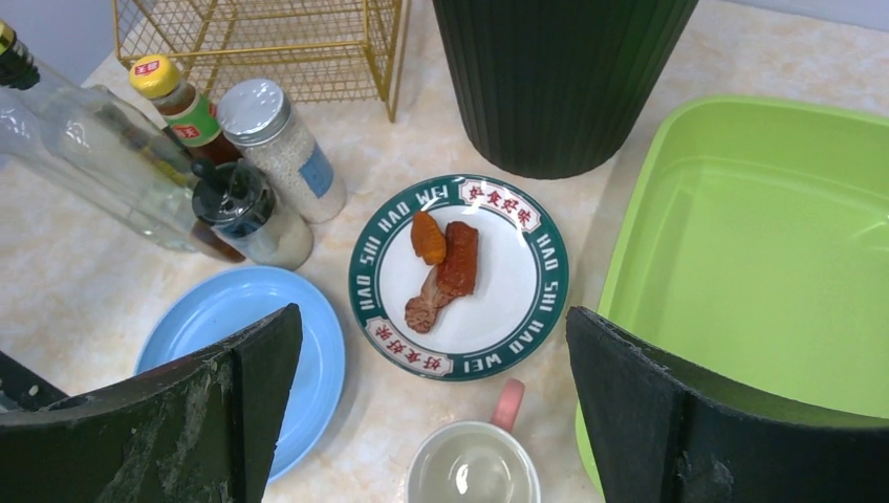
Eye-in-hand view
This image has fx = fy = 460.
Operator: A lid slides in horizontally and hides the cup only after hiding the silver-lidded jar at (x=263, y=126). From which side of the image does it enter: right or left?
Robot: Left.
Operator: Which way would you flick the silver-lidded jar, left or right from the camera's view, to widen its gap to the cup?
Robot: Left.
